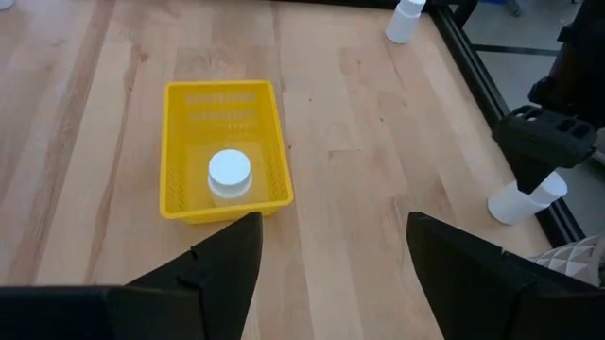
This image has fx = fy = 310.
Since the bottle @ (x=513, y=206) won't move, the basket @ (x=221, y=116) must go to the right in the image to meet it.
Vertical direction in the photo, the basket @ (x=221, y=116) to the white cap @ (x=230, y=174): down.
To line up with the gripper, the white cap @ (x=230, y=174) must be moved to the right in this image.
The basket @ (x=221, y=116) is the target; the vertical direction the bottle needs to travel in the image is up.
